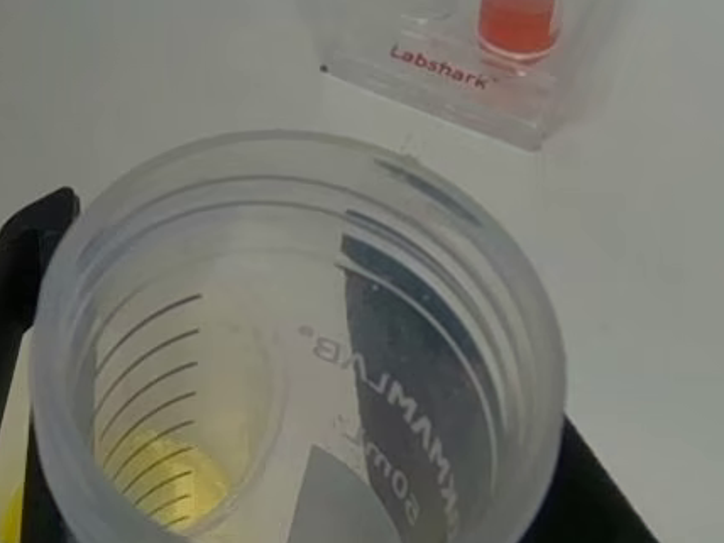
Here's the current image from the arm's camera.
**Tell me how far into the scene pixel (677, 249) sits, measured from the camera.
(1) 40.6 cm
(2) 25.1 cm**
(1)

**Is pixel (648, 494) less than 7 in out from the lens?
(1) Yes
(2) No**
(2)

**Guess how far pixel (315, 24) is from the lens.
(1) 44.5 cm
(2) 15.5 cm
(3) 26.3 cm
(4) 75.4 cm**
(1)

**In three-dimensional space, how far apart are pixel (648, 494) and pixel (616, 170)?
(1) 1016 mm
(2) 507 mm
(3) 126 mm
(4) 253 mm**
(3)

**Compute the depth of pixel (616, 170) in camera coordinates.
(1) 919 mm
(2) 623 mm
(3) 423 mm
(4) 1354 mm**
(3)

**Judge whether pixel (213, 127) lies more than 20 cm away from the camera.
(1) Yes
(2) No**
(1)

